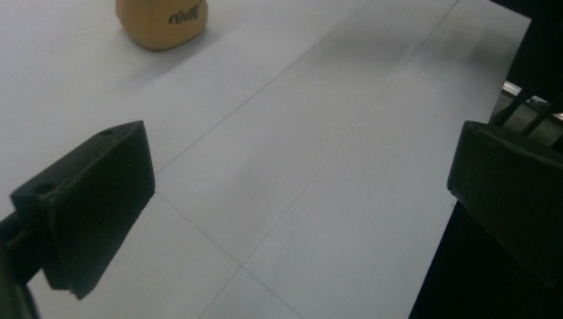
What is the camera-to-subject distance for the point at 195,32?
29.6cm

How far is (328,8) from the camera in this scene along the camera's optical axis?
1.248 ft

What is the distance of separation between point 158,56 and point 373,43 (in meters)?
0.245

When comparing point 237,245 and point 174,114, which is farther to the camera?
point 174,114

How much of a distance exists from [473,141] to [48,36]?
1.156 feet

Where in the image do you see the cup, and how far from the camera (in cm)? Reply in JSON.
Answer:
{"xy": [162, 18], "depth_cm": 26.1}

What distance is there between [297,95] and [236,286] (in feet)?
0.595

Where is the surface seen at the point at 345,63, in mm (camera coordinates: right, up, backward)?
(71, 106, -328)

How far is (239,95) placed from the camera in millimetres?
278

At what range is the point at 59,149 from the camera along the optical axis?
0.717 feet

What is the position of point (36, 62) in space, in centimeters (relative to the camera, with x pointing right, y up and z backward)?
(-21.4, 8.5, -25.8)

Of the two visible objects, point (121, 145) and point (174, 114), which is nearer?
point (121, 145)

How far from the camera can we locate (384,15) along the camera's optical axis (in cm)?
39.6

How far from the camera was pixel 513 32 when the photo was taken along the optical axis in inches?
17.06

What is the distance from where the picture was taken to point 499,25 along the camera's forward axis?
438 millimetres

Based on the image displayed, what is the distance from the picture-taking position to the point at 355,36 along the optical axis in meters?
0.359

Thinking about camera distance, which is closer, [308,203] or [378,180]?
[308,203]

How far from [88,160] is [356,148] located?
0.232m
